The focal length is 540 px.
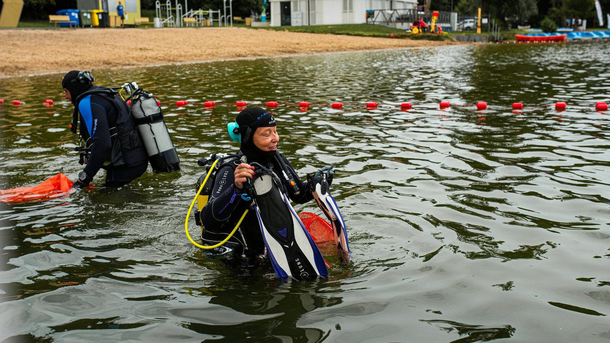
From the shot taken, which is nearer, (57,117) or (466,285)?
(466,285)

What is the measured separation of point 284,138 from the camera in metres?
9.77

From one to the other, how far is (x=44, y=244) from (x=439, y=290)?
3.76 meters

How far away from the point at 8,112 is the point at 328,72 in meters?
12.4

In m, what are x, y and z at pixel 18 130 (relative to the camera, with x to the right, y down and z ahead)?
(-5.75, -0.82, 10.77)

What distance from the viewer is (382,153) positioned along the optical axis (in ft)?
28.1

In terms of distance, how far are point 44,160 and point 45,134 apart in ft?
7.31

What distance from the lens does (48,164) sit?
8258 mm

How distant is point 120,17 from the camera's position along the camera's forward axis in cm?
3803

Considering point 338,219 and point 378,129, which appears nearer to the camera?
point 338,219

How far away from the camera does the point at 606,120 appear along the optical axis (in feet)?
34.6

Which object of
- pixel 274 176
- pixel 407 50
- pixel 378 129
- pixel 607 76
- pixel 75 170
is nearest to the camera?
pixel 274 176

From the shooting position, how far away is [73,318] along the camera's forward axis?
3.78 m

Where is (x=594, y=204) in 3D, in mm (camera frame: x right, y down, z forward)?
(3171, 361, 5883)

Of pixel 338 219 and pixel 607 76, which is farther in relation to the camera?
pixel 607 76

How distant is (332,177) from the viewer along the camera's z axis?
459cm

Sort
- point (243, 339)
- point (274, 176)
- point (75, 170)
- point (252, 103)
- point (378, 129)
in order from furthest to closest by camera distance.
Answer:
1. point (252, 103)
2. point (378, 129)
3. point (75, 170)
4. point (274, 176)
5. point (243, 339)

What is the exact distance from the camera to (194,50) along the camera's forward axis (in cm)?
2970

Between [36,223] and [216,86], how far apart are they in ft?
39.6

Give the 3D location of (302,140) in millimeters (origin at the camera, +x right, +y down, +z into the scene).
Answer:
(-39, -542, 9523)

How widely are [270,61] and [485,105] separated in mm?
17010

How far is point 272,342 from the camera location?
341 cm

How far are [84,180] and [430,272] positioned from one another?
4050 mm
